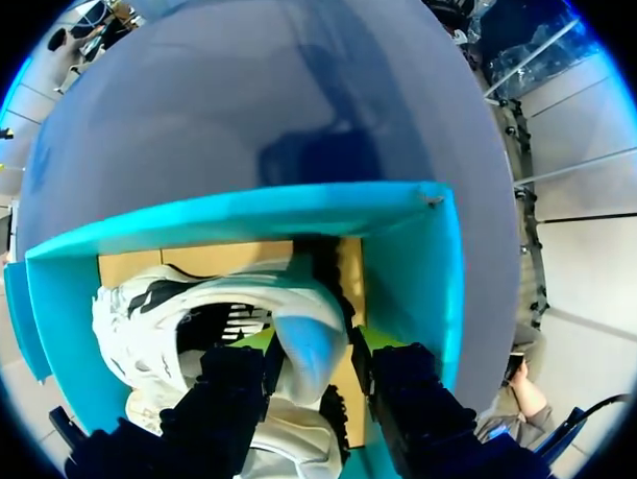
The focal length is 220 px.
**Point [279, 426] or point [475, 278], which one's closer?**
Should be point [279, 426].

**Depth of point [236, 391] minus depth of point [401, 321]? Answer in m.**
Close to -0.051 meters.

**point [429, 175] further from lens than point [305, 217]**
Yep.

